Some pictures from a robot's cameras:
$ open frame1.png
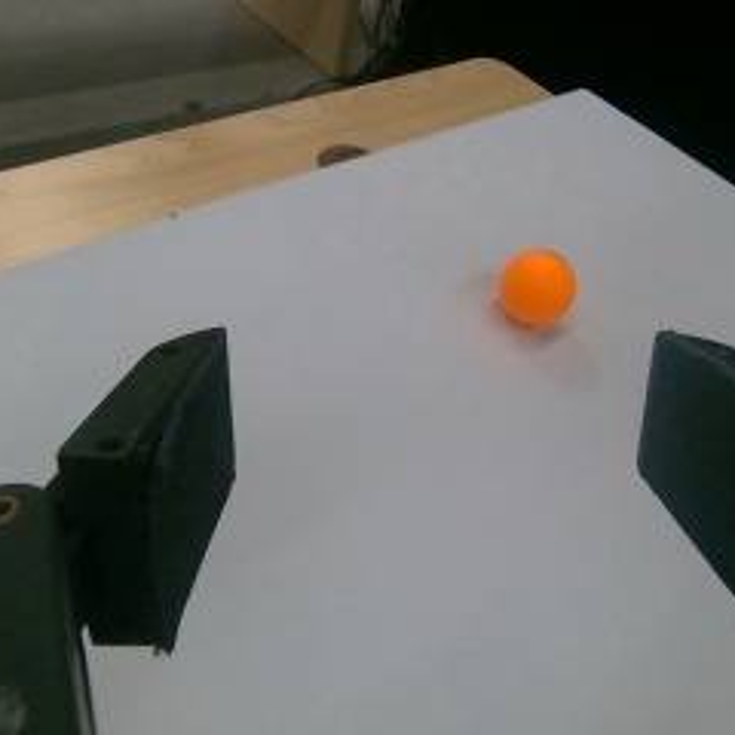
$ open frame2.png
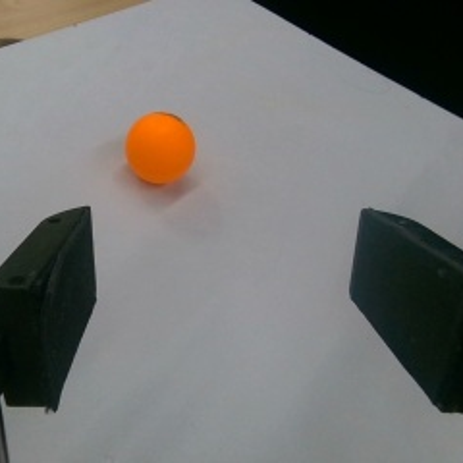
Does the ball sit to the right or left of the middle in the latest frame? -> left
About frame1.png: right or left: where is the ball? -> right
